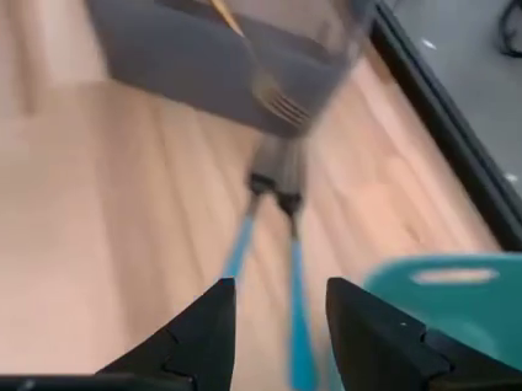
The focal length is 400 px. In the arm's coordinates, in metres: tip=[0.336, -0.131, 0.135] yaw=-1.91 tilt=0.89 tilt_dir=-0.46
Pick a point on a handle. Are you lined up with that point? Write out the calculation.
Handle: pixel (303, 358)
Going straight down, the gripper lands at: (231, 376)
Offset right in the image ≈ 0.043 m
Offset up in the image ≈ 0.011 m
Image right, in the arm's axes = (cos(yaw), sin(yaw)) = (cos(-1.91), sin(-1.91)) = (-0.333, -0.943)
Image up, in the arm's axes = (-sin(yaw), cos(yaw)) = (0.943, -0.333)
Move = offset right * image right + offset up * image up = 0.043 * (-0.333, -0.943) + 0.011 * (0.943, -0.333) = (-0.004, -0.044) m
Goal = tip + move = (0.336, -0.131) + (-0.004, -0.044) = (0.332, -0.175) m
Distance to move = sqrt((-0.004)^2 + (-0.044)^2) = 0.044 m
Lined up (within 0.02 m)? 0.044 >= 0.02, so no
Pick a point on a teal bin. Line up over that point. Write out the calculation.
Teal bin: pixel (518, 305)
Going straight down, the gripper lands at: (231, 376)
Offset right in the image ≈ 0.158 m
Offset up in the image ≈ 0.033 m
Image right, in the arm's axes = (cos(yaw), sin(yaw)) = (cos(-1.91), sin(-1.91)) = (-0.333, -0.943)
Image up, in the arm's axes = (-sin(yaw), cos(yaw)) = (0.943, -0.333)
Move = offset right * image right + offset up * image up = 0.158 * (-0.333, -0.943) + 0.033 * (0.943, -0.333) = (-0.021, -0.160) m
Goal = tip + move = (0.336, -0.131) + (-0.021, -0.160) = (0.315, -0.291) m
Distance to move = sqrt((-0.021)^2 + (-0.160)^2) = 0.161 m
Lined up before moving (within 0.02 m)? 0.161 >= 0.02, so no
